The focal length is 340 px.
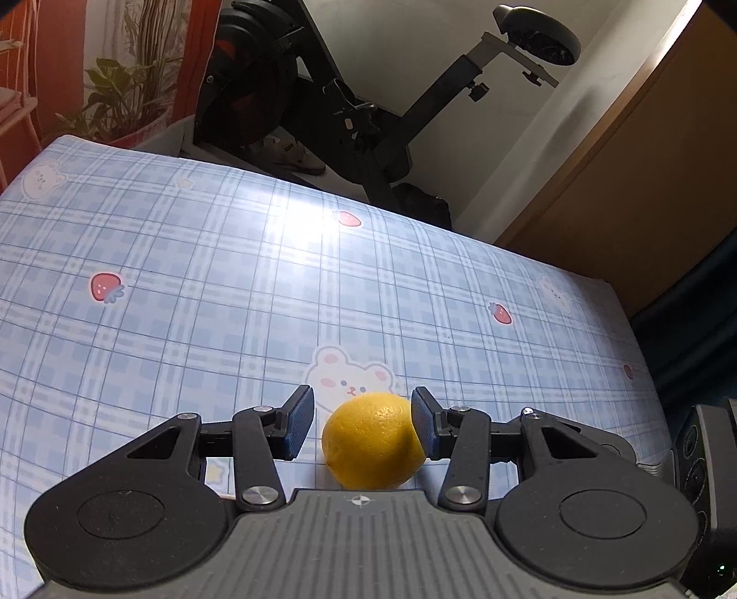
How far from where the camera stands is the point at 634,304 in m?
0.525

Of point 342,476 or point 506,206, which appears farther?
point 506,206

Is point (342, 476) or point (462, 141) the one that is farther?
point (462, 141)

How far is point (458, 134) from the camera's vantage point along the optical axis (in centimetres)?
100.1

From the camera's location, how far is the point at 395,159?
884 mm

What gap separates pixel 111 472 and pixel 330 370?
0.580 ft

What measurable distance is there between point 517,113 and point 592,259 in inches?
25.36

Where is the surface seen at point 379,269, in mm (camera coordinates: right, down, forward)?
(17, -37, 301)

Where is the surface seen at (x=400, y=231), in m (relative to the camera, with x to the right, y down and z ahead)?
(0.041, -0.083, 0.347)

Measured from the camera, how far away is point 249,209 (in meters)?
0.283

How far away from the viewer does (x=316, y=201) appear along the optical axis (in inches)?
12.79

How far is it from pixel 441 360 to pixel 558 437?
194 millimetres

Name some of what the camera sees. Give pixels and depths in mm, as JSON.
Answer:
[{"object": "tablecloth", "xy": [231, 277], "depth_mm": 239}, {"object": "wooden cabinet", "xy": [622, 184], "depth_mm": 398}, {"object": "exercise bike", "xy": [369, 115], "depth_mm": 637}, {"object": "yellow lemon", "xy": [372, 443], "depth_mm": 159}]

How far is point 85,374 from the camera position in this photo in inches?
6.26

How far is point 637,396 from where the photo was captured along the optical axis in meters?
0.367

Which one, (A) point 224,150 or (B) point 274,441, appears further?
(A) point 224,150

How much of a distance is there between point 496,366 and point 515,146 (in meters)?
0.942

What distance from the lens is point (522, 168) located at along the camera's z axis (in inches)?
29.19
